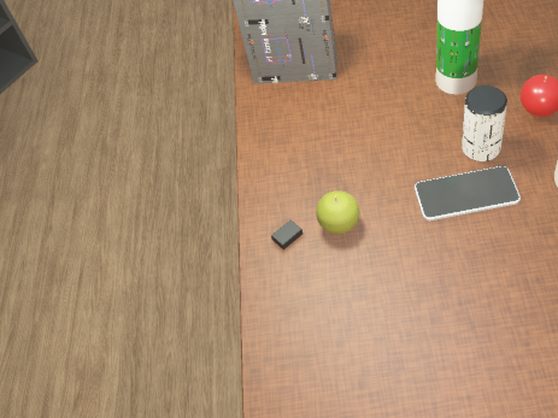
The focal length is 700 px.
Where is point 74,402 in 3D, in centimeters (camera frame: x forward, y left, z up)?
(183.7, 50.9, -48.4)

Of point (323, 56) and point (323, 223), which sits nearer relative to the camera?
point (323, 223)

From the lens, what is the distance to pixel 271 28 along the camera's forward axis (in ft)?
4.088

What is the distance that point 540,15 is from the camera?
135.8 centimetres

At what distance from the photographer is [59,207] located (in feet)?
7.312

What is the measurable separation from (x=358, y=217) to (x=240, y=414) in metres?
0.834

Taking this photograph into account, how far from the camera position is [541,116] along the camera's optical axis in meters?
1.181

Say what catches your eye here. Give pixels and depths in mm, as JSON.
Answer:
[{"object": "phone", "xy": [467, 193], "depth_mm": 1122}, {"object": "box", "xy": [286, 23], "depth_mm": 1234}, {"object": "bottle", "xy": [459, 23], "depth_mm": 1134}]

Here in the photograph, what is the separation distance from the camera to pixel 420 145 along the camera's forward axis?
3.961 ft

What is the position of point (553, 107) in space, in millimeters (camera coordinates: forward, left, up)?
(1159, -470, 173)

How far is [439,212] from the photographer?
1108mm

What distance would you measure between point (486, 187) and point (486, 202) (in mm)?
32

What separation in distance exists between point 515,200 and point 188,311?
42.61 inches

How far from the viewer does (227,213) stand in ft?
6.931

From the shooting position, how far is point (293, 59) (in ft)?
4.271

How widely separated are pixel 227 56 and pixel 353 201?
1.569 meters
